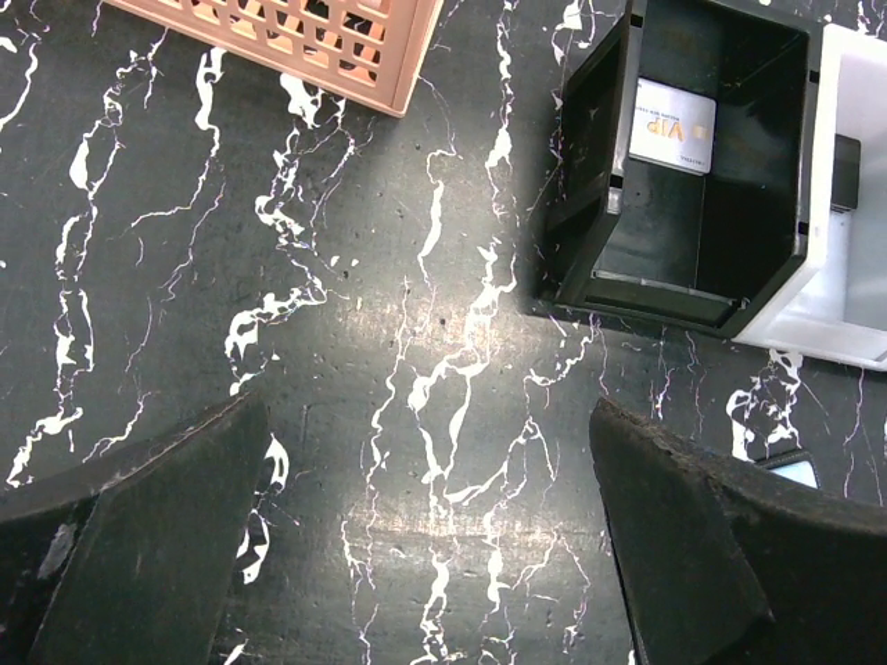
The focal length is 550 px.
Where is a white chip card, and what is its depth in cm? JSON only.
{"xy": [672, 128], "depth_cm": 36.0}
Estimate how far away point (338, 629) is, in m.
0.300
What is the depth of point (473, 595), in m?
0.316
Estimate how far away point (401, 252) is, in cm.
32.5
